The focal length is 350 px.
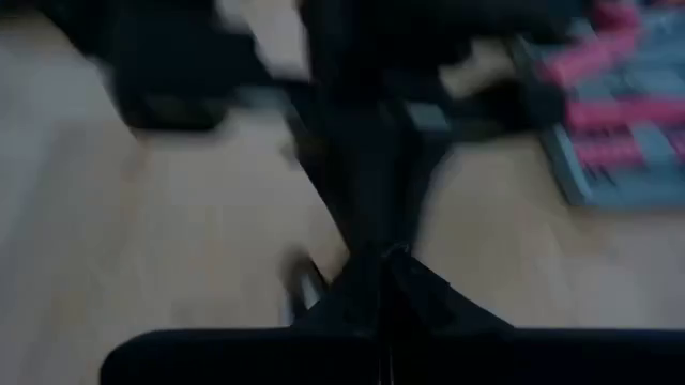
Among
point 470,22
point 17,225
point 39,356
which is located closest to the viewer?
point 470,22

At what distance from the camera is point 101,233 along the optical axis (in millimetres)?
244

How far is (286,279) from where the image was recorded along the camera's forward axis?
23.1 cm

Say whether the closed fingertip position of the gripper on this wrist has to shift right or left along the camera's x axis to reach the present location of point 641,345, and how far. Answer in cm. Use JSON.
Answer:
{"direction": "right", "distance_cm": 2.0}

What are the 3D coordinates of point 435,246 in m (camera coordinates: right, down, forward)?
(0.061, 0.037, 0.239)

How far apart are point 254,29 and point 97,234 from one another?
0.220 metres

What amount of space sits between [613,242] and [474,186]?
10.1cm

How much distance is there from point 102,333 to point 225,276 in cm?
8.2

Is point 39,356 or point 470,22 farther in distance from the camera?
point 39,356

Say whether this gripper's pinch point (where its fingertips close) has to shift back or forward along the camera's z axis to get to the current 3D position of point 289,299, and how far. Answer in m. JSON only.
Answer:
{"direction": "forward", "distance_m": 0.116}

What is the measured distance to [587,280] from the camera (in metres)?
0.229

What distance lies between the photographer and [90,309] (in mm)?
223

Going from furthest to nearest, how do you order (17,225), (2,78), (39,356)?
(2,78)
(17,225)
(39,356)

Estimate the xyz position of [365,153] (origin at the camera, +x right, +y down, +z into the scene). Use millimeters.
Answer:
(7, -14, 124)

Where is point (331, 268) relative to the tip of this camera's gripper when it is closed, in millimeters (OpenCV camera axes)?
(-20, 32, 124)

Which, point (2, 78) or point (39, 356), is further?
point (2, 78)

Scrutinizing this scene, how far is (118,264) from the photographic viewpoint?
9.26 inches

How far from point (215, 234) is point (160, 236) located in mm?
39

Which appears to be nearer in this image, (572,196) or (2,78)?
(572,196)

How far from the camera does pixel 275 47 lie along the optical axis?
0.315m

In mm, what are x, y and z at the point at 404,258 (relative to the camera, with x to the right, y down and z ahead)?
(15, 17, 89)

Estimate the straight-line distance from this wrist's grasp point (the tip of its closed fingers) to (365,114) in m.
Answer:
0.048

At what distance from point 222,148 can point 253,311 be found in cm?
12.8

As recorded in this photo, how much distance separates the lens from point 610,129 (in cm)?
25.9

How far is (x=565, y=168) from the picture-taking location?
0.241 meters

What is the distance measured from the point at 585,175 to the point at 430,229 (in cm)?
11.2

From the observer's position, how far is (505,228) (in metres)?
0.244
